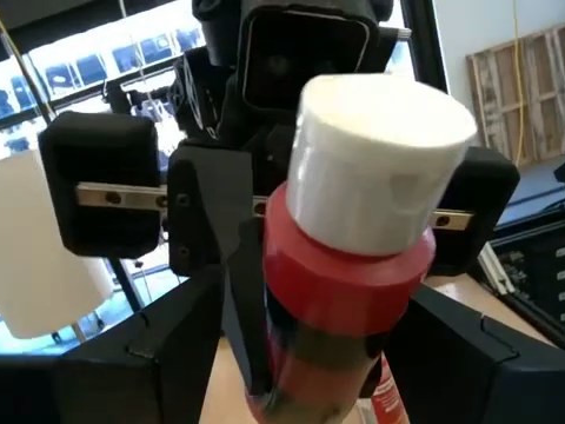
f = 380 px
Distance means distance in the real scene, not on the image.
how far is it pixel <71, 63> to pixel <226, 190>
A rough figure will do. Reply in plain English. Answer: Straight-line distance, pixel <71, 63> to pixel <226, 190>: 312cm.
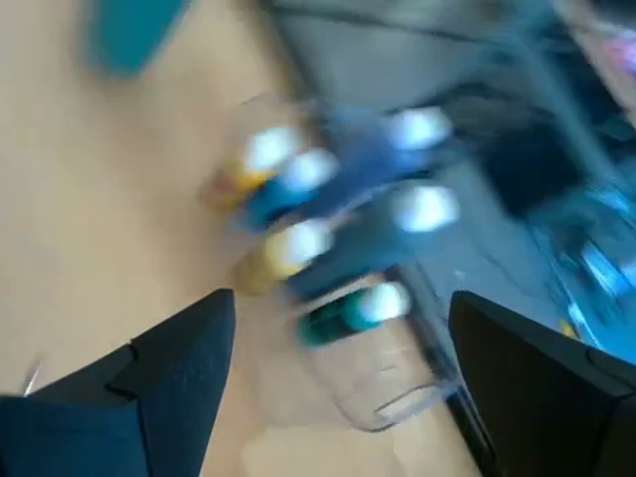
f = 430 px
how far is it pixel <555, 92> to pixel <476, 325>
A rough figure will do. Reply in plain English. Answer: Straight-line distance, pixel <555, 92> to pixel <476, 325>: 294cm.
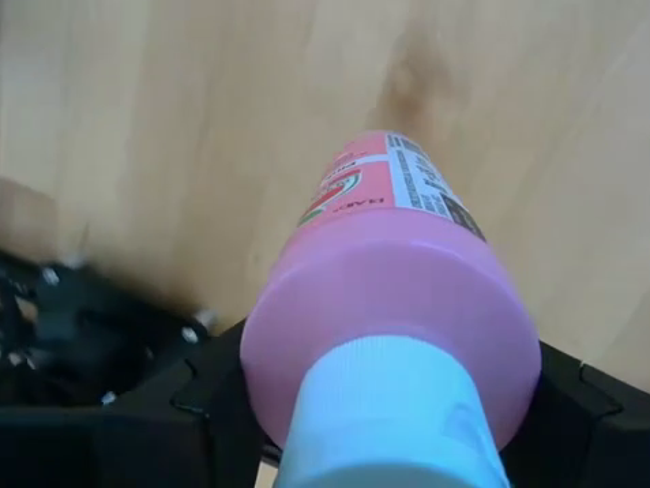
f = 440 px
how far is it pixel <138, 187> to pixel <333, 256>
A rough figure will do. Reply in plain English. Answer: Straight-line distance, pixel <138, 187> to pixel <333, 256>: 26cm.
